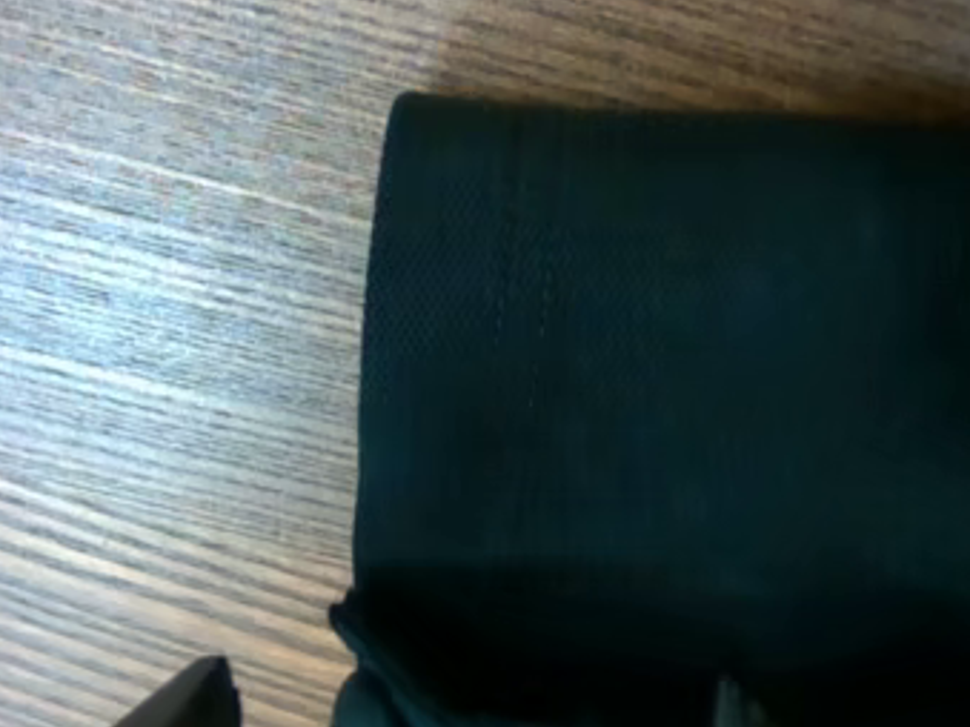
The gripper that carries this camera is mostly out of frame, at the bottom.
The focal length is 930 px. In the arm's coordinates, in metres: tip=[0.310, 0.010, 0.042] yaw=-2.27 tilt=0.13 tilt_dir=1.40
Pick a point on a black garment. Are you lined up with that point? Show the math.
Black garment: pixel (879, 419)
Going straight down, the gripper lands at: (510, 479)
Offset right in the picture ≈ 0.047 m
Offset up in the picture ≈ 0.014 m
Picture right, in the arm's axes = (cos(yaw), sin(yaw)) = (cos(-2.27), sin(-2.27)) = (-0.644, -0.765)
Picture up, in the arm's axes = (-sin(yaw), cos(yaw)) = (0.765, -0.644)
Move = offset right × picture right + offset up × picture up = 0.047 × (-0.644, -0.765) + 0.014 × (0.765, -0.644) = (-0.020, -0.045) m
Goal = tip + move = (0.310, 0.010) + (-0.020, -0.045) = (0.290, -0.035) m
Distance to move = √((-0.020)² + (-0.045)²) = 0.049 m
Lined up (within 0.02 m)? 0.049 ≥ 0.02, so no
